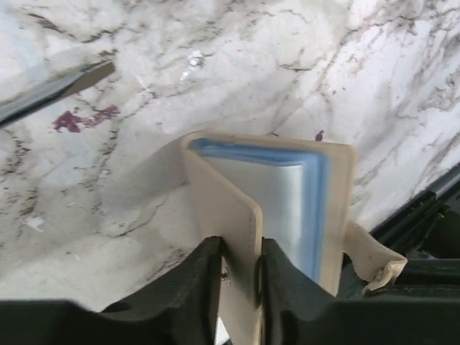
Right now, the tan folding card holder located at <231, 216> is 2.1 centimetres from the gripper tips.
